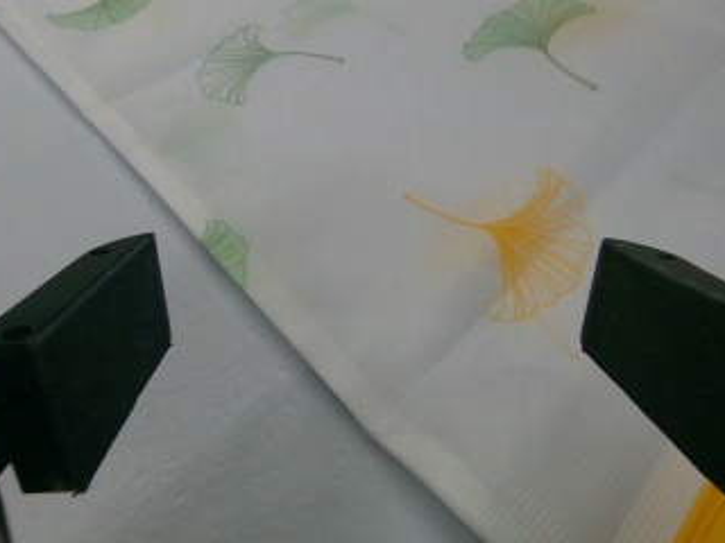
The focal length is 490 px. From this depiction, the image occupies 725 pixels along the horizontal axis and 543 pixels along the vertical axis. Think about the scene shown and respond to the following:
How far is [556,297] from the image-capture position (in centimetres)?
15.2

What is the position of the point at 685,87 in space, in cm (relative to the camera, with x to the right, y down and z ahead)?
(12.9, -7.4, 20.0)

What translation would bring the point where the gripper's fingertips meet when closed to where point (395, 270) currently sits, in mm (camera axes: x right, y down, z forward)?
(5, -2, 46)

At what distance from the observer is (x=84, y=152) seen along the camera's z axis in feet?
0.614

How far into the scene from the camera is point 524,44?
0.712 ft

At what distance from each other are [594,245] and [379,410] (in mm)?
89

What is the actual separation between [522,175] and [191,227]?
118 mm

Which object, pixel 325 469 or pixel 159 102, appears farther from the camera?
pixel 159 102

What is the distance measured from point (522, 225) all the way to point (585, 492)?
8.2 centimetres

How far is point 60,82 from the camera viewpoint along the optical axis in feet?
0.686

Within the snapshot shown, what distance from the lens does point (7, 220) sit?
171 mm

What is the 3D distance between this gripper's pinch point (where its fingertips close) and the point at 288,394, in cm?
4.9

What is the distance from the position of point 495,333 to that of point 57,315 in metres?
0.114

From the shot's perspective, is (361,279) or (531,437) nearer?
(531,437)

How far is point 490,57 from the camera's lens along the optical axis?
0.213 m

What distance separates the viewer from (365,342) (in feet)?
0.475

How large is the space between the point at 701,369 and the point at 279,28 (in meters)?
0.217

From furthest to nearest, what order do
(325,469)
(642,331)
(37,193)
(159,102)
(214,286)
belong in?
(159,102) → (37,193) → (214,286) → (325,469) → (642,331)

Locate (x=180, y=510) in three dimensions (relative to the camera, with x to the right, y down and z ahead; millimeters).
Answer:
(-46, 60, 122)

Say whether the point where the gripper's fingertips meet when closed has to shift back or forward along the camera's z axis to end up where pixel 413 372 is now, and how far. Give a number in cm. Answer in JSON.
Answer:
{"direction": "forward", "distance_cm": 2.8}

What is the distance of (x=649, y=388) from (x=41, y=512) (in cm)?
14.1

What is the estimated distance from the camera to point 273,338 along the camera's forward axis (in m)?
0.146

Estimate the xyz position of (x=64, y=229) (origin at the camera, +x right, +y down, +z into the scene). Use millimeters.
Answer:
(-105, -15, 168)

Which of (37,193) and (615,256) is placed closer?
(615,256)

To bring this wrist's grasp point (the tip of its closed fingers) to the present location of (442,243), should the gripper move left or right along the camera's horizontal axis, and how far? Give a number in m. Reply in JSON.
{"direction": "right", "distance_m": 0.021}

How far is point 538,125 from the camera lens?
0.625 ft

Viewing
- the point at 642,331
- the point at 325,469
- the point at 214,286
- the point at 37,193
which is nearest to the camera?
the point at 642,331
